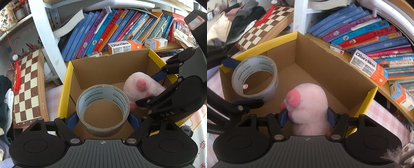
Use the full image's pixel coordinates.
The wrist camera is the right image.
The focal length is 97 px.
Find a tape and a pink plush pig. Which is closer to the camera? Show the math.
Tape: pixel (256, 77), depth: about 22.4 cm
Pink plush pig: pixel (309, 103), depth: about 11.3 cm
Compare the depths: 11.3 < 22.4
Closer: pink plush pig
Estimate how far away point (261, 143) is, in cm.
4.6
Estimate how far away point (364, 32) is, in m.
0.242
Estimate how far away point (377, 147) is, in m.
0.037
